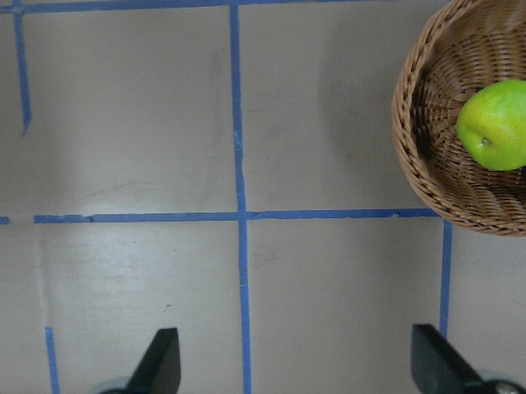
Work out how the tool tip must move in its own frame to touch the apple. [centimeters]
19.3 cm to the right, 11.2 cm up, 19.3 cm forward

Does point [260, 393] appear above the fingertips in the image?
no

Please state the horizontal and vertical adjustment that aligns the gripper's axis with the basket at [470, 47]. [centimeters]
20.3 cm to the right, 19.3 cm up

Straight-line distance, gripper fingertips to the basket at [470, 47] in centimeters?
37.8 cm

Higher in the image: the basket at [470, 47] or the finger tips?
the basket at [470, 47]

